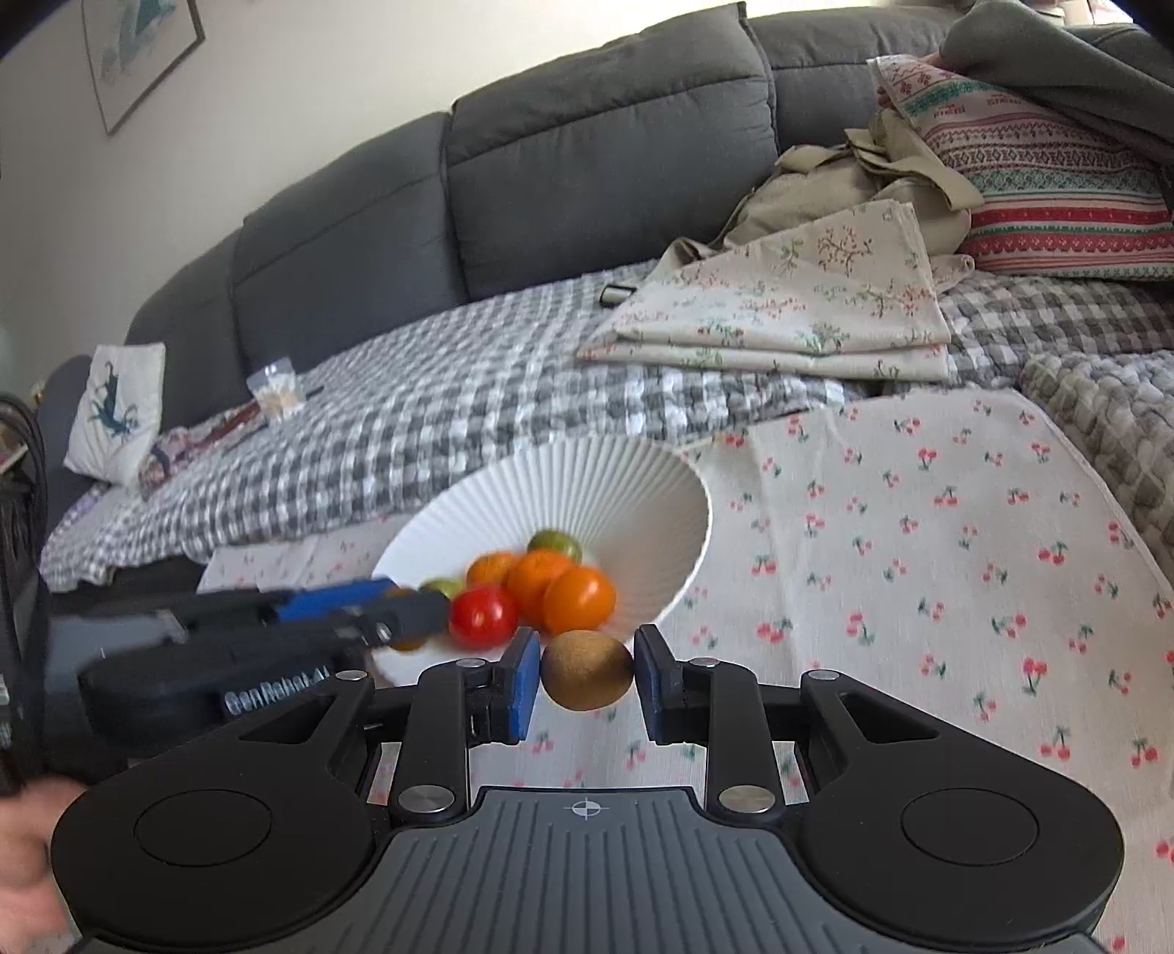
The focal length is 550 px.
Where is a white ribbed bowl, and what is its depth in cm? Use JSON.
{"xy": [633, 501], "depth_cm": 33.5}
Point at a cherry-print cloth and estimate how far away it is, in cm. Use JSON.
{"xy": [931, 548], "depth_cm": 24.7}
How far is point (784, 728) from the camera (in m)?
0.086
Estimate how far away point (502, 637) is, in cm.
27.4
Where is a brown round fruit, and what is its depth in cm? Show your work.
Location: (585, 664)
Edge pixels: (587, 630), (587, 710)
Size in the image = 710 - 630 = 80 px
Real size ≈ 2.0 cm
Distance = focal length · real size / size in the image = 550 · 2.0 / 80 = 13.8 cm
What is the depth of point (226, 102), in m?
0.900
